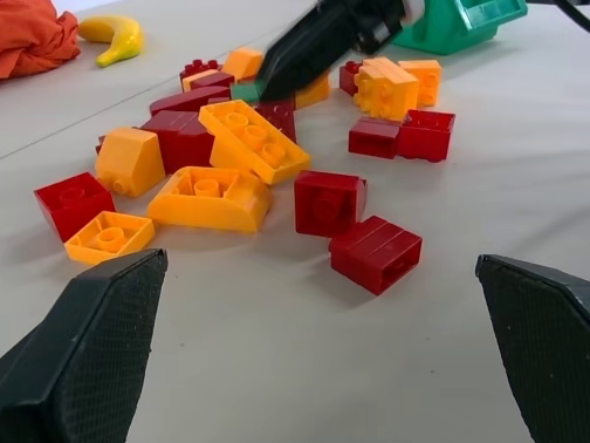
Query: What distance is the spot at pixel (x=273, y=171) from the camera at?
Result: Approx. 25 centimetres.
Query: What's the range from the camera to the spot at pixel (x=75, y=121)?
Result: Approx. 39 centimetres.
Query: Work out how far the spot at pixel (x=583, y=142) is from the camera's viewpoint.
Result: Approx. 32 centimetres.
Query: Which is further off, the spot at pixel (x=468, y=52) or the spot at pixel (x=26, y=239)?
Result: The spot at pixel (x=468, y=52).
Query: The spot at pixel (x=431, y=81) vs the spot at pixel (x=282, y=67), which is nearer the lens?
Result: The spot at pixel (x=282, y=67).
